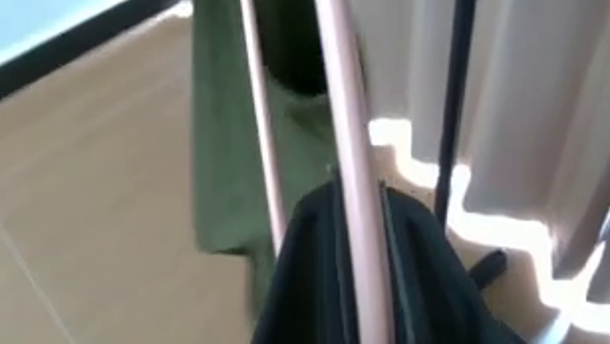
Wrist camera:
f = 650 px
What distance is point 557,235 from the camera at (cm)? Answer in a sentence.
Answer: From the lens, point 557,235 is about 103.6 centimetres away.
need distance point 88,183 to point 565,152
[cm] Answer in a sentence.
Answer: From point 88,183 to point 565,152 it is 105.2 centimetres.
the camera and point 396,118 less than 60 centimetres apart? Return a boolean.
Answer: false
